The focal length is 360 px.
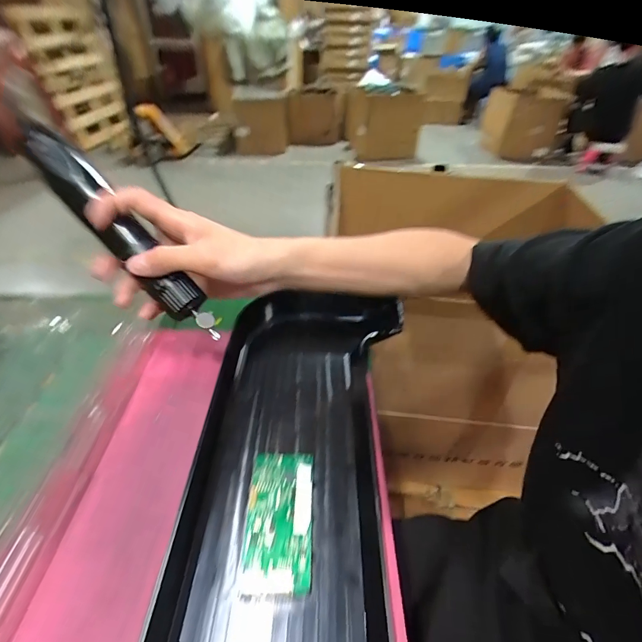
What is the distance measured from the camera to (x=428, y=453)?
73.8 centimetres

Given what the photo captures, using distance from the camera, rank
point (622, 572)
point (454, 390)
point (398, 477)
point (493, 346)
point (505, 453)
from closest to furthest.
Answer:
point (622, 572) → point (493, 346) → point (454, 390) → point (505, 453) → point (398, 477)

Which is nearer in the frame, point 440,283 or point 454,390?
point 440,283

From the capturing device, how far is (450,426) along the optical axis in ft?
2.207

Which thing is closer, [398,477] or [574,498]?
[574,498]

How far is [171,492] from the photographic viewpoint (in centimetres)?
29.6

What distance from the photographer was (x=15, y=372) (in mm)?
359

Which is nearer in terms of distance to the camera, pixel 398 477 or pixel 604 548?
pixel 604 548

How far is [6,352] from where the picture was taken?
0.374 m

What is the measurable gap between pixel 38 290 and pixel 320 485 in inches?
96.04

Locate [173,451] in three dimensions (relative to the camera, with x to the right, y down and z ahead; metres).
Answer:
(-0.131, 0.116, 0.322)

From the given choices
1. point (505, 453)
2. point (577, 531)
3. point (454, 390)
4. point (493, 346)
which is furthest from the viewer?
point (505, 453)

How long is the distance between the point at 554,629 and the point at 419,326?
13.57 inches

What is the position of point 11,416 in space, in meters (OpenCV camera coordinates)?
(-0.276, 0.086, 0.324)

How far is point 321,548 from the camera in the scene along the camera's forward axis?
0.854ft

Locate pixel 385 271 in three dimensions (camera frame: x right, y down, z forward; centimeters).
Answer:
(6.4, -4.9, 35.9)

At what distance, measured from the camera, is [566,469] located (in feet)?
1.087

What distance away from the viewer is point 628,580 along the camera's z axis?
0.274 m

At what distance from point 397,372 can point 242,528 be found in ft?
1.236

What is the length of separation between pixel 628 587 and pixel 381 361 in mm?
361

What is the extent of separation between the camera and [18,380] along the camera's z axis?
1.161ft

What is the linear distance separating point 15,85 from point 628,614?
2.150 feet

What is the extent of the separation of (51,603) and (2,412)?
178 millimetres
